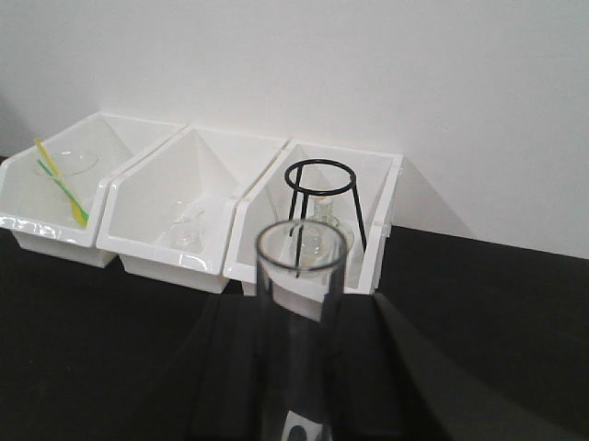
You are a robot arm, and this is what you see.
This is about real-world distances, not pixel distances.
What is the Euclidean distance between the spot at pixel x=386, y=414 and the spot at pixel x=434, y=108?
About 53.5 cm apart.
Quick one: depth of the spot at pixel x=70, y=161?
I'd say 64.9 cm.
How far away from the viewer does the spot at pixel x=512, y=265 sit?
Roughly 59.3 cm.
